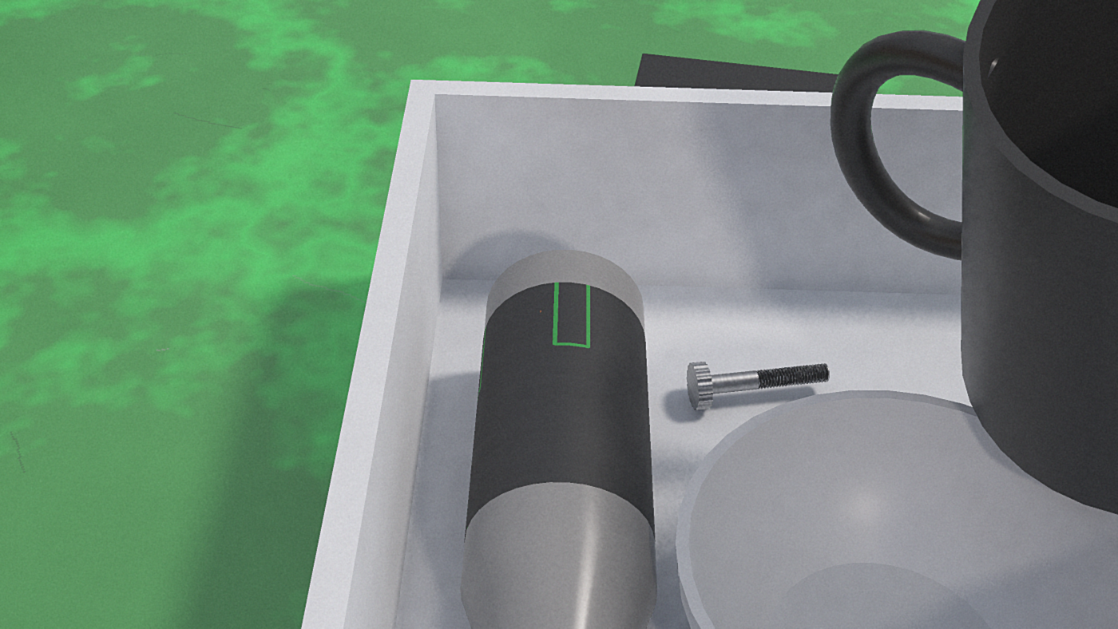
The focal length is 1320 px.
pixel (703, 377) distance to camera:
39 centimetres
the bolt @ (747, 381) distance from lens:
40 centimetres
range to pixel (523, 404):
34 centimetres
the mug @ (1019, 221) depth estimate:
25 centimetres
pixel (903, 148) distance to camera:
41 centimetres
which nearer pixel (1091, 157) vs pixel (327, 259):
pixel (1091, 157)
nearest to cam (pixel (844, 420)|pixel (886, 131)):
pixel (844, 420)
